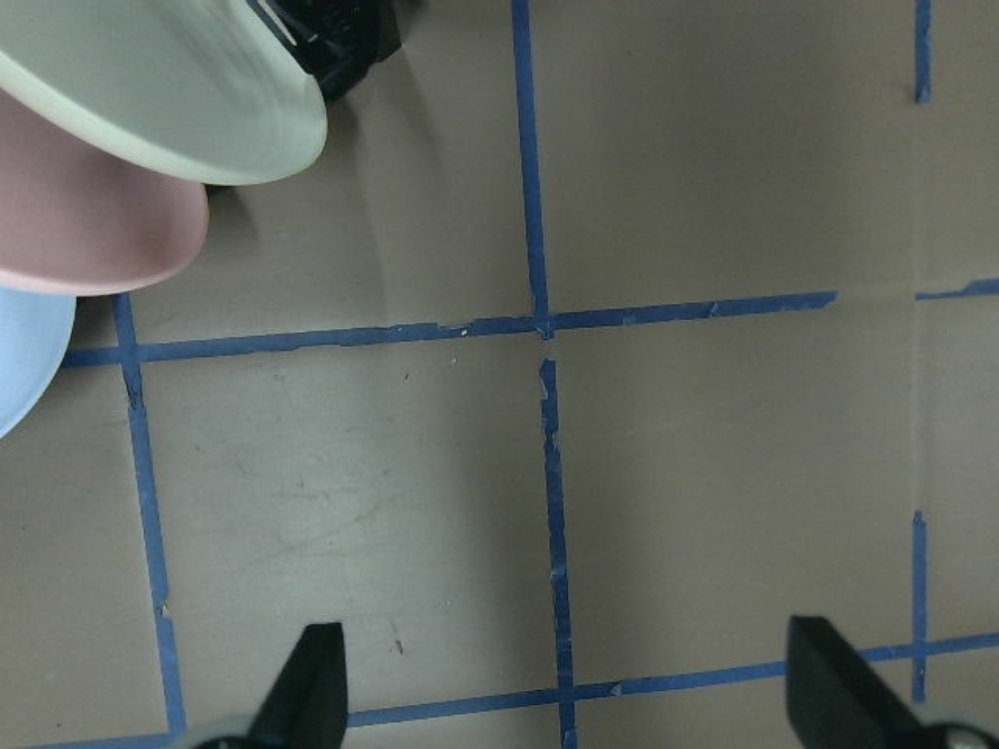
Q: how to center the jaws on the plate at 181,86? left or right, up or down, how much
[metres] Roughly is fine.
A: 0.14 m to the left / 0.16 m up
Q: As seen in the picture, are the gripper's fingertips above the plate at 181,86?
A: no
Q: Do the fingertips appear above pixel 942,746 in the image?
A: yes
